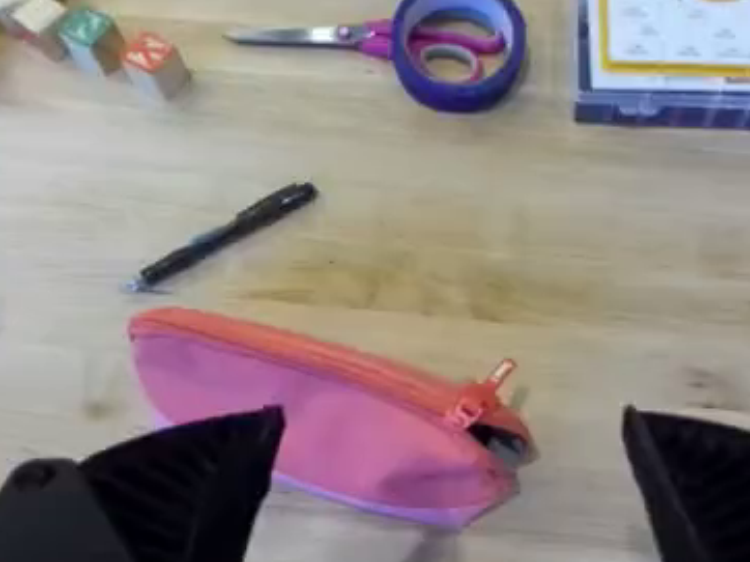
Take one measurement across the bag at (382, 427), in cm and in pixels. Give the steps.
Actual span ≈ 23.0 cm
Edges: (142, 389), (532, 452)
Span in the image = √((532 - 142)² + (452 - 389)²) = 395 px
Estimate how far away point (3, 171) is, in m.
0.54
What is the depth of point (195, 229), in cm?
51.9
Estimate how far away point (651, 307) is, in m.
0.49
